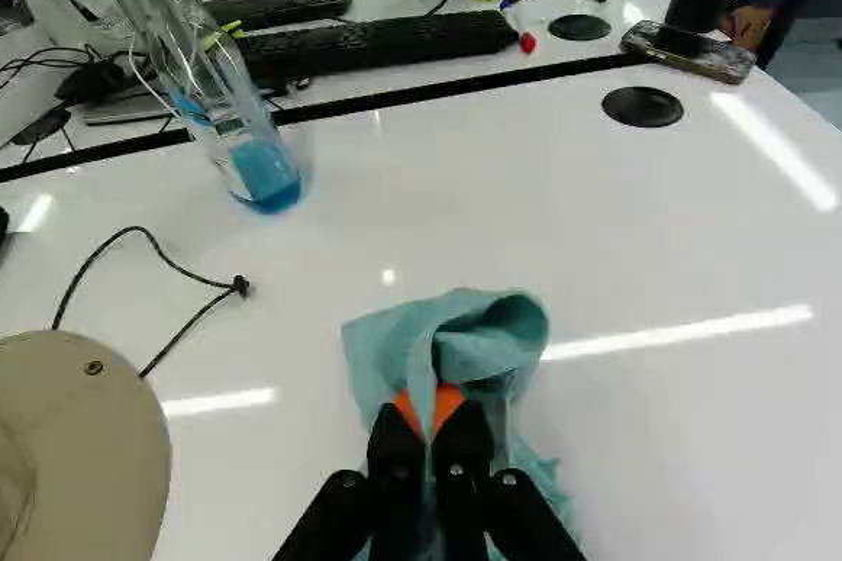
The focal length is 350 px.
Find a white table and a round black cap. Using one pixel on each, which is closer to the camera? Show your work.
White table: pixel (703, 261), depth ~ 28.9 cm
Round black cap: pixel (644, 105), depth ~ 40.7 cm
Depths: 28.9 < 40.7
Closer to the camera: white table
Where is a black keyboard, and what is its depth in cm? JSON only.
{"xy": [377, 45], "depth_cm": 47.8}
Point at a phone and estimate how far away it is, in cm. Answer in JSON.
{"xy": [689, 51], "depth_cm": 44.3}
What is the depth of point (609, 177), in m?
0.350
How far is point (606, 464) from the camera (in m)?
0.215
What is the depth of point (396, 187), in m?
0.367
